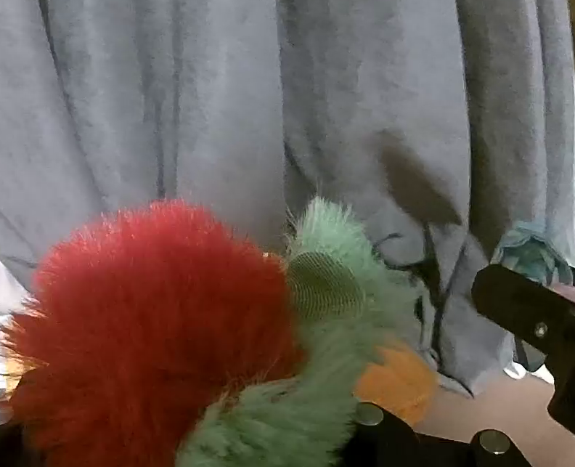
From this vantage point, how far off is point <127, 262>? In inches, please. Spell it out.
Answer:
three inches
From this vantage point, how far off is point <417, 228>? In inches, please. Spell it out.
Answer:
twenty-one inches
From this vantage point, how far off is point <222, 115>? In inches, please. Spell it out.
Answer:
fifteen inches
From this vantage point, how far off is point <364, 414>? In inches, please. Spell it out.
Answer:
three inches
